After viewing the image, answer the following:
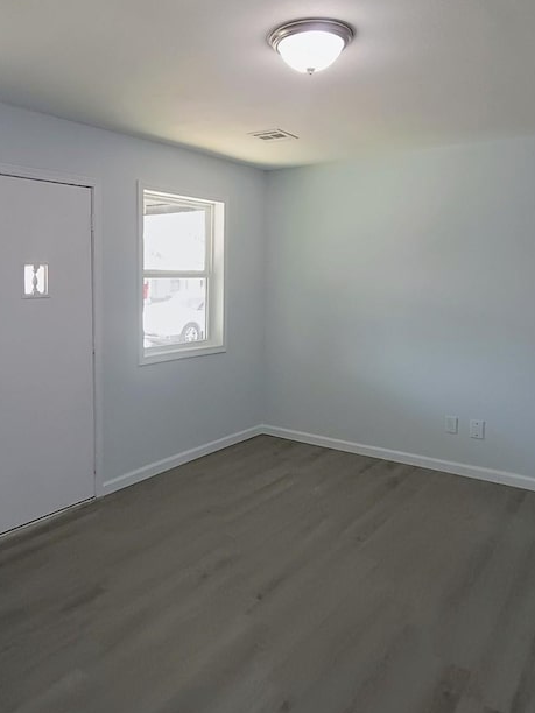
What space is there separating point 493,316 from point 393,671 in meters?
2.67

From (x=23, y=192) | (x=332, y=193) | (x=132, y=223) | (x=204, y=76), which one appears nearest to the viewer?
(x=204, y=76)

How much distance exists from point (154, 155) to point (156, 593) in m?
2.89

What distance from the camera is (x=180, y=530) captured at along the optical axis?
3434 mm

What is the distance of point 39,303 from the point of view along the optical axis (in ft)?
10.8

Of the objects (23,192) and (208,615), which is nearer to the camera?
(208,615)

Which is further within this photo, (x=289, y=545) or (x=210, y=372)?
(x=210, y=372)

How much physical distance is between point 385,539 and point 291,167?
10.4 ft

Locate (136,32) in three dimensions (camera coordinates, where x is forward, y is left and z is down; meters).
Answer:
(2.04, 0.51, -1.27)

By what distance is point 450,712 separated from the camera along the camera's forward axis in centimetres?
215

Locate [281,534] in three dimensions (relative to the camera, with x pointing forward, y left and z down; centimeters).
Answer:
(344, -8, 104)

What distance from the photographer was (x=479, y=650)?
249 centimetres

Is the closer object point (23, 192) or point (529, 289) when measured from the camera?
point (23, 192)

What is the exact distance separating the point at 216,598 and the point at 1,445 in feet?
4.97

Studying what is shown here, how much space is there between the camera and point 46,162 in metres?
3.24

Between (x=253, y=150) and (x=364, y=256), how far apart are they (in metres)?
1.29

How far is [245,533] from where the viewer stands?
135 inches

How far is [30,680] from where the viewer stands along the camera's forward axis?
2.20m

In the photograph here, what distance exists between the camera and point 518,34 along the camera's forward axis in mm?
2129

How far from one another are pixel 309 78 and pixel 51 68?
4.01 feet

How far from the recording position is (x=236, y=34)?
2.08m

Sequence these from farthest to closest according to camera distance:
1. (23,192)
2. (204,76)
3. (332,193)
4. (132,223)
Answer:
1. (332,193)
2. (132,223)
3. (23,192)
4. (204,76)

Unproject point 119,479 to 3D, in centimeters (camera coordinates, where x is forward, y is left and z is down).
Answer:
(401, 106, 86)
